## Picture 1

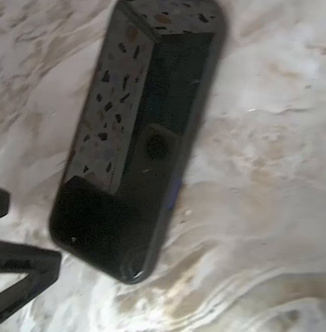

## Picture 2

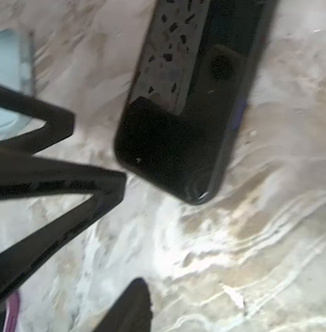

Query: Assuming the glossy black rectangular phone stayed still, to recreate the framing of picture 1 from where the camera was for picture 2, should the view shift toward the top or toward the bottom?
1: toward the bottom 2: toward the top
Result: 2: toward the top
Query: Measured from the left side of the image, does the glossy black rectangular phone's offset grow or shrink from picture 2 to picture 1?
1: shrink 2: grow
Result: 1: shrink
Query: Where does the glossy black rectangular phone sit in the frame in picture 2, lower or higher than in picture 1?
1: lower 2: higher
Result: 2: higher
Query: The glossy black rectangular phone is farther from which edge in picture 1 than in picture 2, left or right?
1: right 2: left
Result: 1: right
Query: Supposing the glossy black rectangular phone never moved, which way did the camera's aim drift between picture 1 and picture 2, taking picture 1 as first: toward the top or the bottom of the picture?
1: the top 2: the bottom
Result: 2: the bottom
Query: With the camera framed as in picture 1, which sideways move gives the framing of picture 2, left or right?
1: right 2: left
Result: 2: left
